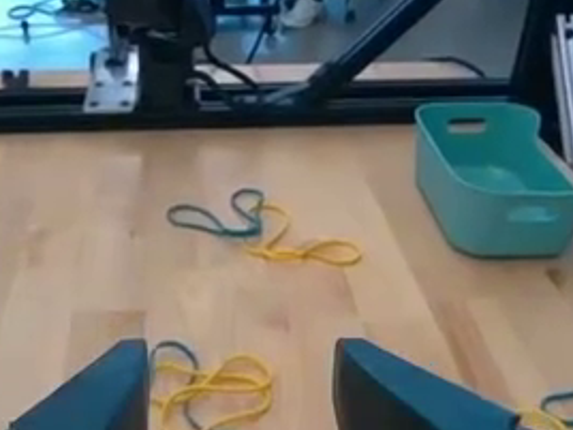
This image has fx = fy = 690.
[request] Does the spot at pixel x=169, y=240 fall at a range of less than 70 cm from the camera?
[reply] yep
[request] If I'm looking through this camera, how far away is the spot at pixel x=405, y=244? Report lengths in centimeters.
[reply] approximately 53.8 cm
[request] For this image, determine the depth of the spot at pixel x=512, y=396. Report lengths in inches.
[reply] approximately 16.1 in
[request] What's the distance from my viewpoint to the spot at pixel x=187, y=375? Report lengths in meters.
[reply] approximately 0.401 m
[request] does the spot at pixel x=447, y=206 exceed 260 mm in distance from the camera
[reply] yep
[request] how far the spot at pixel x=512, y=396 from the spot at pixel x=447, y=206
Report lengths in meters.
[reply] approximately 0.166 m
